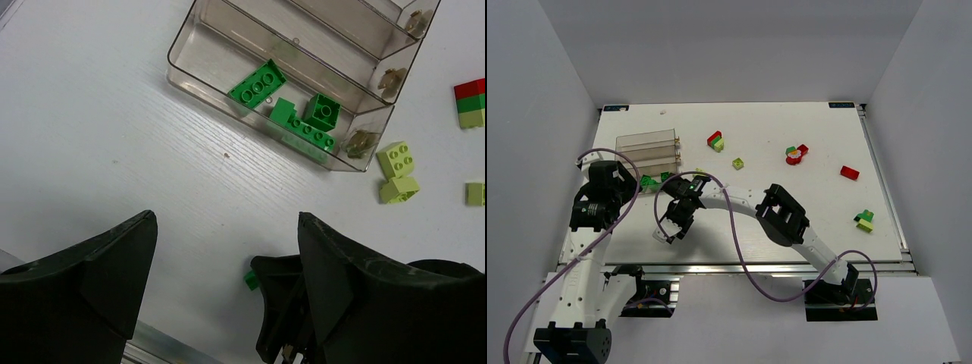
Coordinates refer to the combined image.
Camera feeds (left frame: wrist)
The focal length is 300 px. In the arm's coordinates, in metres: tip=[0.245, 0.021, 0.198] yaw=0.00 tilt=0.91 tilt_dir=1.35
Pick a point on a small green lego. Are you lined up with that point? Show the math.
Small green lego: pixel (250, 280)
Where the gripper would land if it went straight down: (187, 199)
Error right in the image ≈ 0.071 m
Error up in the image ≈ -0.095 m
Image right, in the arm's axes = (cos(yaw), sin(yaw)) = (cos(0.00), sin(0.00)) = (1.000, 0.000)
Image up, in the arm's axes = (-sin(yaw), cos(yaw)) = (0.000, 1.000)
Move = error right × image right + error up × image up = 0.071 × (1.000, 0.000) + (-0.095) × (0.000, 1.000) = (0.071, -0.095) m
Target = tip + move = (0.245, 0.021) + (0.071, -0.095) = (0.316, -0.074) m
Length of the move = √(0.071² + (-0.095)²) = 0.119 m
Lined up (within 0.02 m)? 0.119 ≥ 0.02, so no
